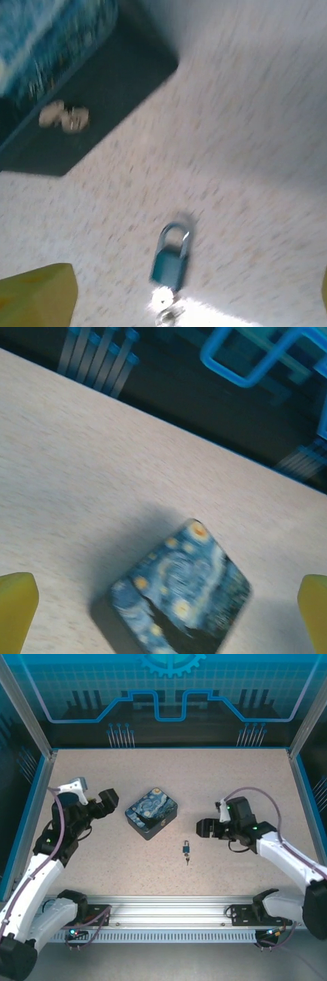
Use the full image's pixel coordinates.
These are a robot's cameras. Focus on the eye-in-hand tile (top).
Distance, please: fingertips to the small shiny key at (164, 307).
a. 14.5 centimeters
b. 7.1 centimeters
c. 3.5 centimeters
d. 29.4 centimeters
a.
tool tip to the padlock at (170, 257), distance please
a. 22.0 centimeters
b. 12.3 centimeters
b.
